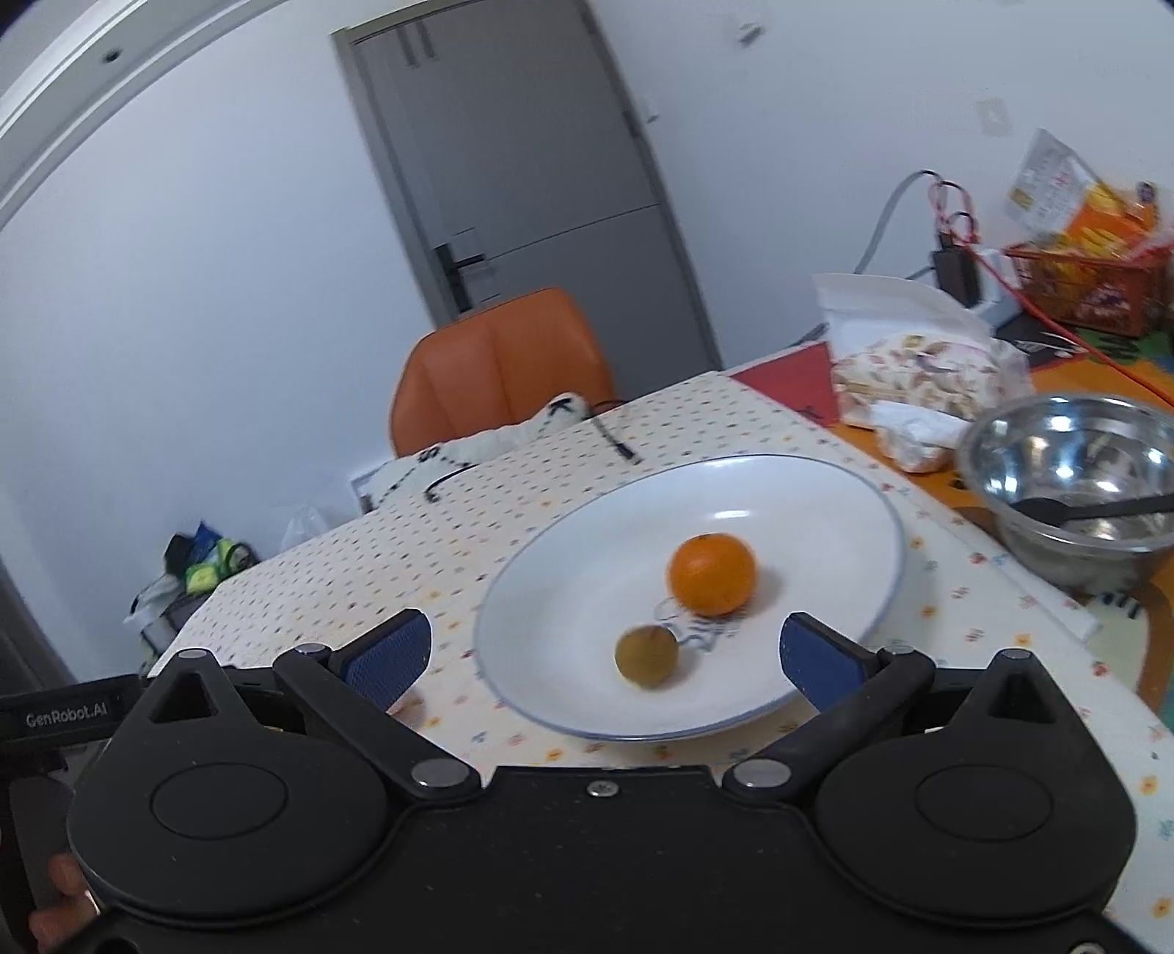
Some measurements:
For my lab report, what is the width of the small olive-green fruit @ <646, 655> (millimeters)? Roughly is fine.
29 mm
If you measured from the camera, would the small olive-green fruit @ <646, 655> or the white plate @ <588, 558> be closer?
the small olive-green fruit
From this vantage point, how far off is the steel bowl @ <1072, 478> (millimeters)? Roughly is fine.
211 mm
Camera-to-snack bag @ <918, 382> range (millimeters)? Roughly is fine.
322 mm
